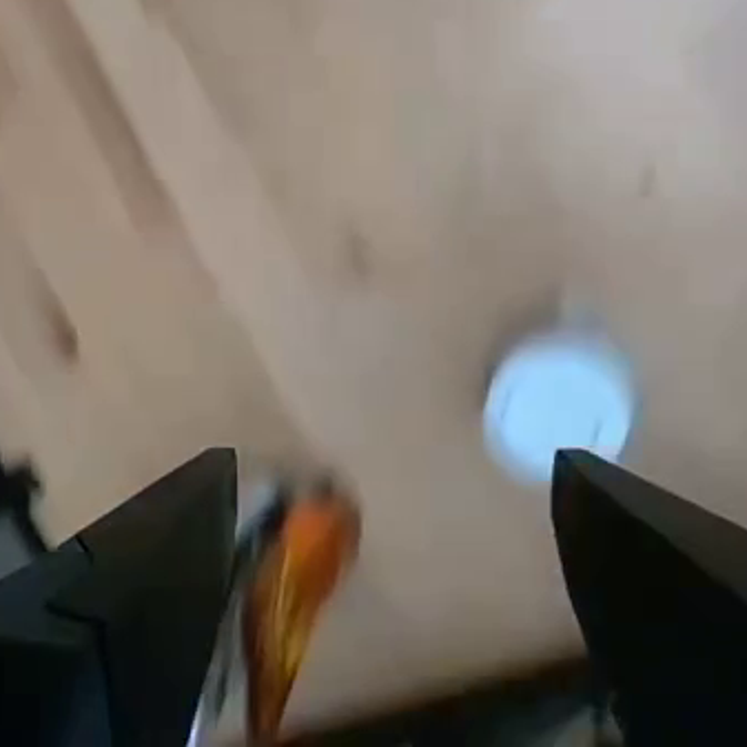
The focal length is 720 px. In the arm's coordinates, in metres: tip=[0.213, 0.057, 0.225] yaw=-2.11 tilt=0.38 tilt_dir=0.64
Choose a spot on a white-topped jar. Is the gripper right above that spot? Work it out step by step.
White-topped jar: pixel (557, 402)
Going straight down, the gripper lands at: (529, 288)
Offset right in the picture ≈ 0.018 m
Offset up in the picture ≈ -0.023 m
Picture right, in the arm's axes = (cos(yaw), sin(yaw)) = (cos(-2.11), sin(-2.11)) = (-0.513, -0.858)
Picture up, in the arm's axes = (-sin(yaw), cos(yaw)) = (0.858, -0.513)
Move = offset right × picture right + offset up × picture up = 0.018 × (-0.513, -0.858) + (-0.023) × (0.858, -0.513) = (-0.029, -0.004) m
Goal = tip + move = (0.213, 0.057) + (-0.029, -0.004) = (0.184, 0.053) m
Length of the move = √((-0.029)² + (-0.004)²) = 0.029 m
Lined up (within 0.02 m)? 0.029 ≥ 0.02, so no
